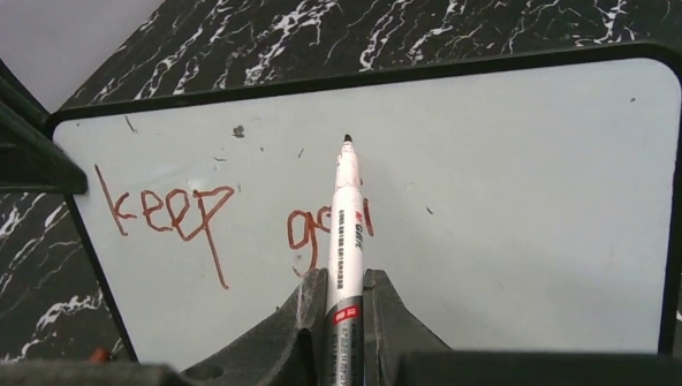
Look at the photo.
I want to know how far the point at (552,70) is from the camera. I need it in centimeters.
18.0 centimeters
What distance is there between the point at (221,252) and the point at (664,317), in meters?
0.206 meters
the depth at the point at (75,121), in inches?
10.2 inches
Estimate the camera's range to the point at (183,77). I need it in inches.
24.4 inches
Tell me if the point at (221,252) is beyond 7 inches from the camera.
yes
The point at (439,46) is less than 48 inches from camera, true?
yes
